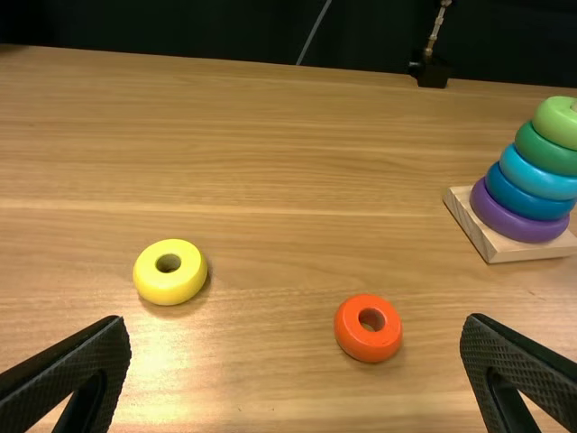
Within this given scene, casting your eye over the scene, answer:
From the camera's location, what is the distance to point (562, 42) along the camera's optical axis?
67.8 centimetres

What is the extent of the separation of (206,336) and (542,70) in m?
0.834

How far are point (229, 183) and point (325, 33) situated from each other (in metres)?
0.386

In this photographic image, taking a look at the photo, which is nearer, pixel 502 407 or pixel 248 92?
pixel 502 407

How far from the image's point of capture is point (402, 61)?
0.633 metres

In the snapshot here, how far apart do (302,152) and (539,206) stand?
22.3 cm

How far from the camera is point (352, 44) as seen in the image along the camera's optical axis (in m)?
0.601

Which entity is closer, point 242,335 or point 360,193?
point 242,335

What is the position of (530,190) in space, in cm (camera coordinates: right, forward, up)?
(17.8, 26.1, 1.8)

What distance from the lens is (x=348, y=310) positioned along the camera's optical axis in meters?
0.222

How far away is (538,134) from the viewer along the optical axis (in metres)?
0.252

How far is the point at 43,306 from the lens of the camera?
225 millimetres

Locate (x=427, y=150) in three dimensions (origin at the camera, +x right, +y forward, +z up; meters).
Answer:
(0.161, 0.417, 0.077)

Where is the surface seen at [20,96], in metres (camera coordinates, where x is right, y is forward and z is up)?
(-0.321, 0.414, 0.140)

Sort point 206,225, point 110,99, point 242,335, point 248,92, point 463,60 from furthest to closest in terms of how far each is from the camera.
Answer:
point 463,60, point 248,92, point 110,99, point 206,225, point 242,335

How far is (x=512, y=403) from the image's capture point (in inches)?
2.60

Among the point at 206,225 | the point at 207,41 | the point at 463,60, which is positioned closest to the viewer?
the point at 206,225

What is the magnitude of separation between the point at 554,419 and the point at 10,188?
0.378m

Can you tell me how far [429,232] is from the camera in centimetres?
31.3

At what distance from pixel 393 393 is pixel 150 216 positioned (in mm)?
223

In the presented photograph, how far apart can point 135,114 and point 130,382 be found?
316mm

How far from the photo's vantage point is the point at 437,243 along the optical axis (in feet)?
0.997
